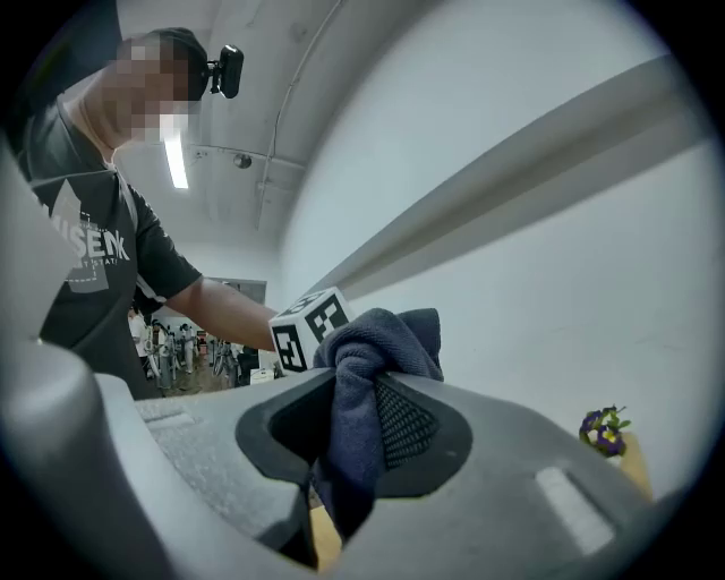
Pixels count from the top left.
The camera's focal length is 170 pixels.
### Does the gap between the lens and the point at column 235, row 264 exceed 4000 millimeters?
no

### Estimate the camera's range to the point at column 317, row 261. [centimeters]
about 109.3 centimeters

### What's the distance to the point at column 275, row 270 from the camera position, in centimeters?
about 268.9 centimeters

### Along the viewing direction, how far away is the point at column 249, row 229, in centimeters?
about 261.5 centimeters

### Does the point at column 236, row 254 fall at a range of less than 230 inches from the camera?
yes

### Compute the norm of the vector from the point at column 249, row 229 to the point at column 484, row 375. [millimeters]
about 3454 millimeters

